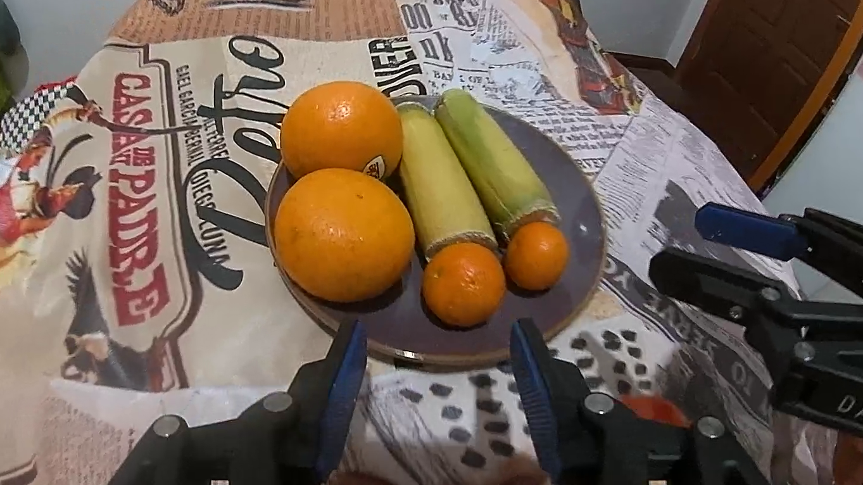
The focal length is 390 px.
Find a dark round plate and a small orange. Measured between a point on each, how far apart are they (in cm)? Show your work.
Dark round plate: pixel (399, 323), depth ≈ 17.4 cm
Small orange: pixel (462, 280), depth ≈ 16.5 cm
Difference in the image plane ≈ 3.5 cm
Depth difference = 17.4 − 16.5 = 0.9 cm
Straight-line distance = √(difference in the image plane² + depth difference²) = √(3.5² + 0.9²) = 3.6 cm
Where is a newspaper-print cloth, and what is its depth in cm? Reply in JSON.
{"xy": [163, 168], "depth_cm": 22.2}
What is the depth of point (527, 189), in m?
0.20
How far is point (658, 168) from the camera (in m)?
0.30
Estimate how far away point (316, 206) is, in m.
0.15
